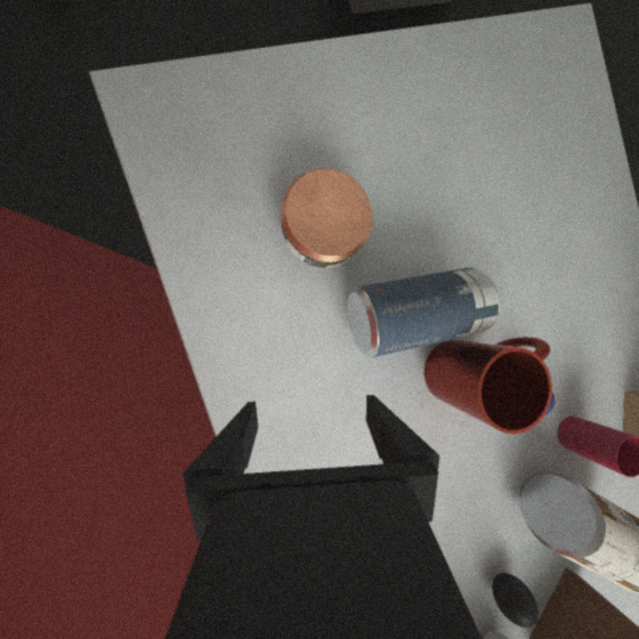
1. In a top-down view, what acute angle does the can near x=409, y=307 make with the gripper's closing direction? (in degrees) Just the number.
8
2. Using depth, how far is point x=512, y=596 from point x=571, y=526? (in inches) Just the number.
4
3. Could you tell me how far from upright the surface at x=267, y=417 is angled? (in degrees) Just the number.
90
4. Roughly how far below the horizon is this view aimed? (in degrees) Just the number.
81
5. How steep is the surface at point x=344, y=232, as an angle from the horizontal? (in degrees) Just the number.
0
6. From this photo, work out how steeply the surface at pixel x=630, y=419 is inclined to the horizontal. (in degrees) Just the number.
90
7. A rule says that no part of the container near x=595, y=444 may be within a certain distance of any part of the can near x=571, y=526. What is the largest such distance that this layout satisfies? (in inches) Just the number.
1
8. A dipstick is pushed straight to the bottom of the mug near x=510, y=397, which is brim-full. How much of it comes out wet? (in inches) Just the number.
3
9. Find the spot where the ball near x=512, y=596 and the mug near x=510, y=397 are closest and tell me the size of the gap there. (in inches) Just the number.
8
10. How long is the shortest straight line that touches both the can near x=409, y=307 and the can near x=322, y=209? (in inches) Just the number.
1
